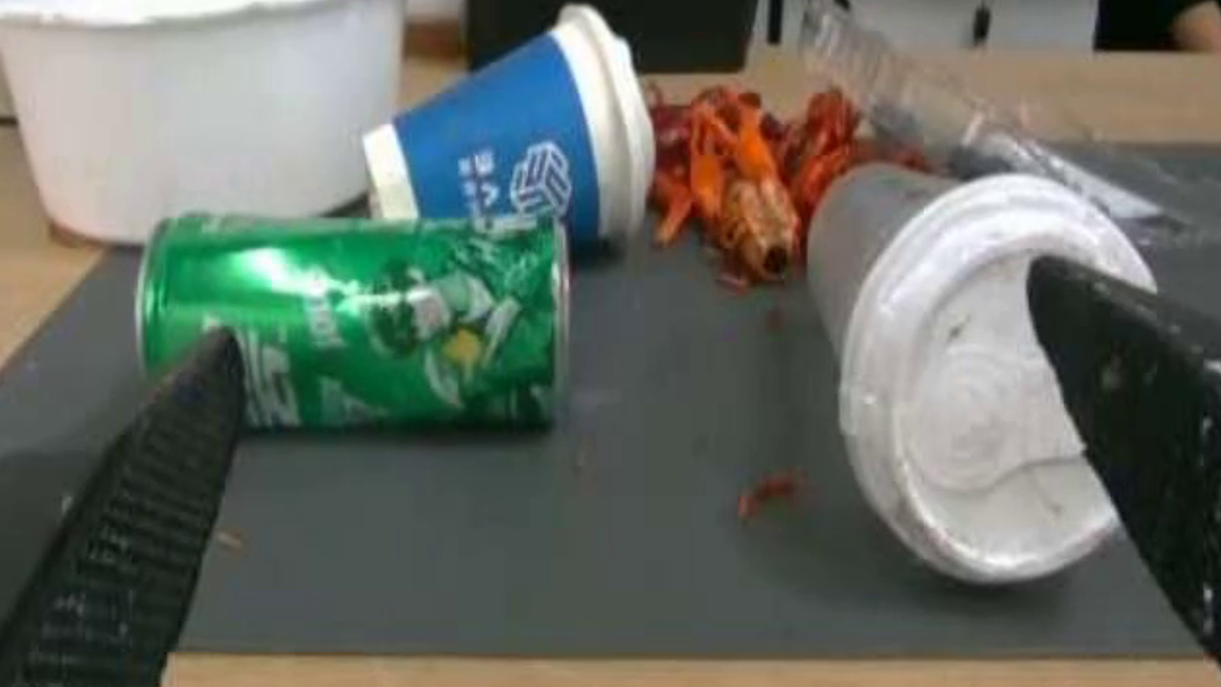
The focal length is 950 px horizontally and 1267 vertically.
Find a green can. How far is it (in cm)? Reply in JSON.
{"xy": [367, 323], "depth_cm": 30.8}
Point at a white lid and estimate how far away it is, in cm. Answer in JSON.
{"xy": [961, 439], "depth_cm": 25.0}
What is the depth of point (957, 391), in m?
0.249
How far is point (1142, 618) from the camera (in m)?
0.259
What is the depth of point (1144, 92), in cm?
72.7
